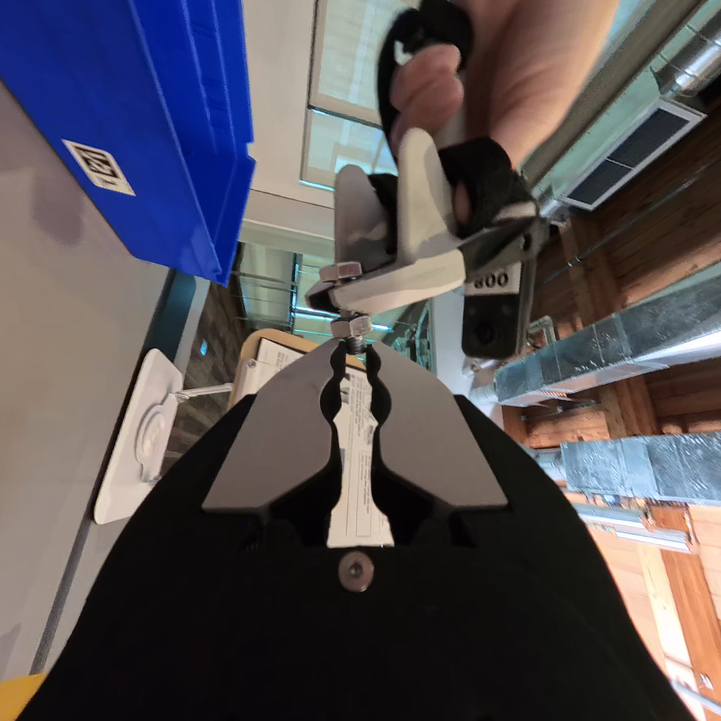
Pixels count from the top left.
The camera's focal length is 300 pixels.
> Estimate the camera's range to the blue bin near 128,128. [centimetres]
By my estimate, the blue bin near 128,128 is 19.9 cm from the camera.
> How far apart are the surface at 213,347 and the blue bin near 128,128 in real space, point to point? [centimetres]
The direct distance between the surface at 213,347 and the blue bin near 128,128 works out to 376.7 cm.
> Please report the distance between the lens and the grey table near 47,312. [centimetres]
The grey table near 47,312 sits 24.5 cm from the camera.
> Which has the larger depth value, the surface at 42,245 or the surface at 213,347?
In terms of distance to the camera, between the surface at 42,245 and the surface at 213,347 the larger belongs to the surface at 213,347.
> camera to the surface at 135,361 distance pls
[centimetres]
Relative to the camera, the surface at 135,361 sits at a depth of 39.2 cm.
